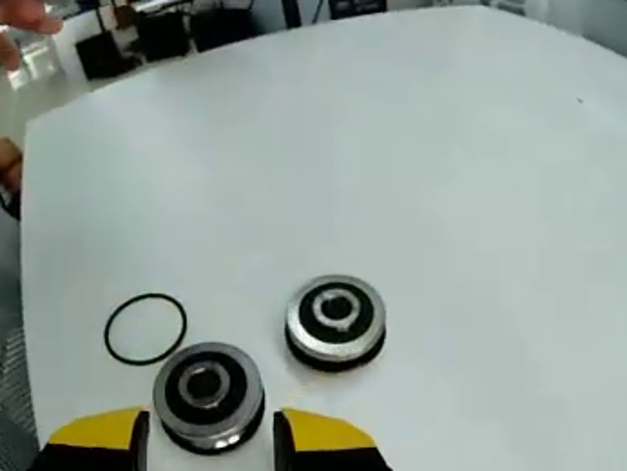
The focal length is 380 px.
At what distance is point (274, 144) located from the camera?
11.86 inches

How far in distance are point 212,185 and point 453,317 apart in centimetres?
17.9

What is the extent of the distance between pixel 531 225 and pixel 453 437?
0.148 meters

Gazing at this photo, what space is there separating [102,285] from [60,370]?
0.191ft

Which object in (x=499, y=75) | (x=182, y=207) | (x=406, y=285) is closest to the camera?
(x=406, y=285)

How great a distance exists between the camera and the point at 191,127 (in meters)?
0.335

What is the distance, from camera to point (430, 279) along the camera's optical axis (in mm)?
193

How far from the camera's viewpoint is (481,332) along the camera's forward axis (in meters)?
0.168

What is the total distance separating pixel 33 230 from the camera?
0.750ft

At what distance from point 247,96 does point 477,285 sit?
0.994 ft

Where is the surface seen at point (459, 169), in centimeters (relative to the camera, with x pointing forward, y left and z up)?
(26.8, -11.0, 4.7)

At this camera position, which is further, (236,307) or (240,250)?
(240,250)

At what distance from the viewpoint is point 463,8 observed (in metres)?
0.849

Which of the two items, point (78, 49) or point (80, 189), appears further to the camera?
point (78, 49)

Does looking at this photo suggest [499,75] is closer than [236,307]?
No

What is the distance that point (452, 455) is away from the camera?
12.6cm

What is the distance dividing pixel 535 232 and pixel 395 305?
114mm

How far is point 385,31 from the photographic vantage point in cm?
59.6

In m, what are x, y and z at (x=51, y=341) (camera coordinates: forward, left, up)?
(0.160, 0.132, -0.058)

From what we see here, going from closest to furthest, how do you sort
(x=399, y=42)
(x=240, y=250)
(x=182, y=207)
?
(x=240, y=250) < (x=182, y=207) < (x=399, y=42)

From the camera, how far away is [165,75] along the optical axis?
1.594 feet

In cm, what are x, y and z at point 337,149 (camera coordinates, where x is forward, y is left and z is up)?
(29.1, -2.0, 6.5)

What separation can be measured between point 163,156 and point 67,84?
154.91 inches
